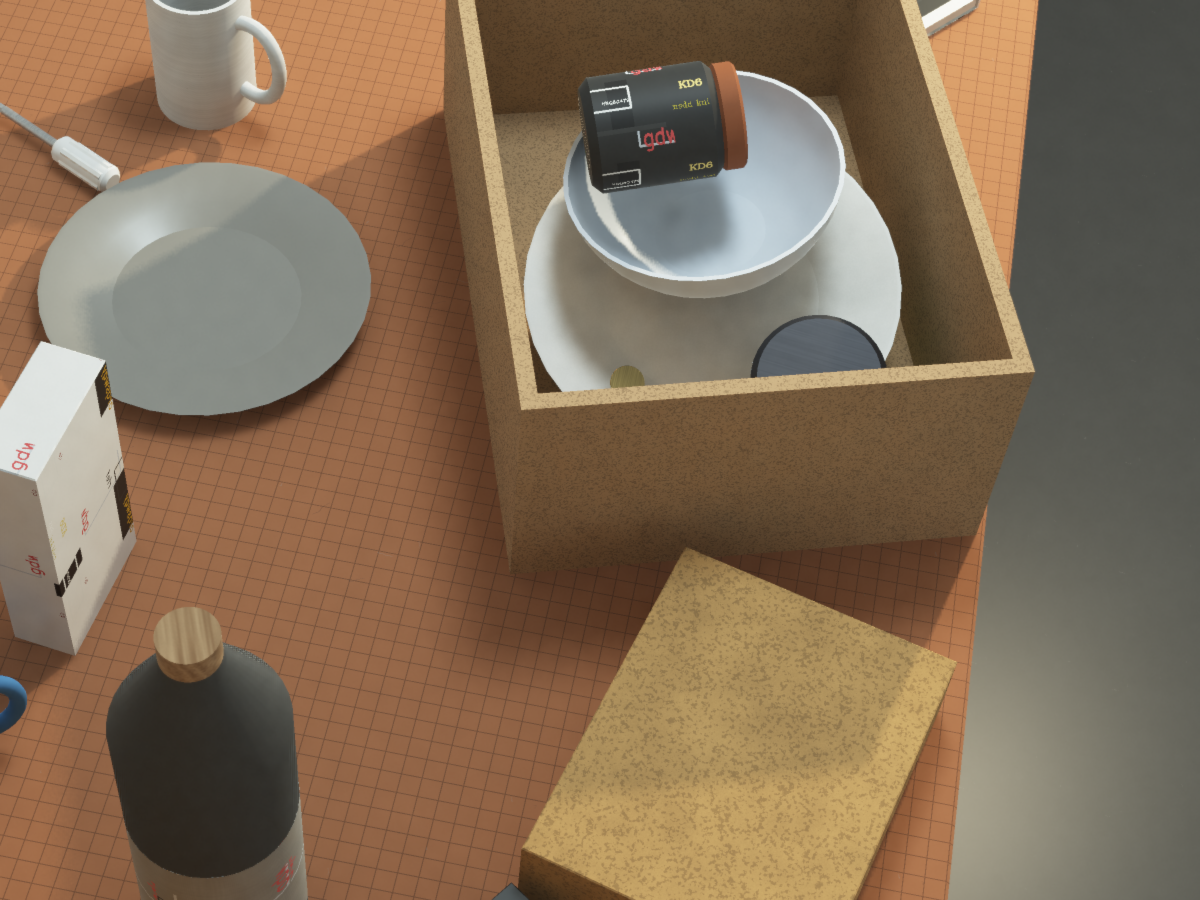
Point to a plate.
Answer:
(206, 287)

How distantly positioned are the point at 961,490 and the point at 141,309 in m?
0.551

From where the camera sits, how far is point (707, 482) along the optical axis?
4.508ft

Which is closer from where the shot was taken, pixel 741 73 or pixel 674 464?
pixel 674 464

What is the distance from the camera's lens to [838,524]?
1.433 meters

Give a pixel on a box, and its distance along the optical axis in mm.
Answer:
(61, 498), 1269 mm

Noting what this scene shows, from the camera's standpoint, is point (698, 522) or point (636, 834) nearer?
point (636, 834)

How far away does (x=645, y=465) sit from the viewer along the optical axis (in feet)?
4.430

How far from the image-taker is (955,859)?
2.297m

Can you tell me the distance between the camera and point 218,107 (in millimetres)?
1612

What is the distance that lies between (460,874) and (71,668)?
26.7cm

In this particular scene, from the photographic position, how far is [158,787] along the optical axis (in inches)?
41.76

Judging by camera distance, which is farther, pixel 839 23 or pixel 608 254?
pixel 839 23

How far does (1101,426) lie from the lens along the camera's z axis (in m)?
2.633

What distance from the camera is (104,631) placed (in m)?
1.382

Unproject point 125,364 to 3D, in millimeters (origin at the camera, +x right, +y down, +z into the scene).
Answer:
(-308, -55, 1488)

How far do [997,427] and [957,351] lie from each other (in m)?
0.086

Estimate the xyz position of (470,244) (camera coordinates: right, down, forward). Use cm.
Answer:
(-8.6, -13.6, 152.2)

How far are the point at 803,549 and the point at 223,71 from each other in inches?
20.65
